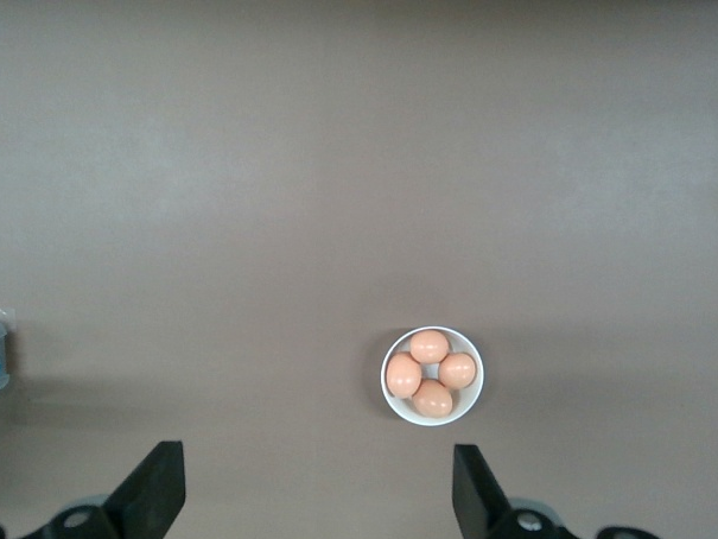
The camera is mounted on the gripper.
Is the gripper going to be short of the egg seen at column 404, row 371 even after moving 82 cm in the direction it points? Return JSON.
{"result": false}
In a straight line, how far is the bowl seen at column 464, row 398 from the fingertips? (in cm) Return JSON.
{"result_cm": 41.1}
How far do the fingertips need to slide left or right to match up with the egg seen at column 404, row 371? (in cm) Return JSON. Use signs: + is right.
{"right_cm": 7.3}
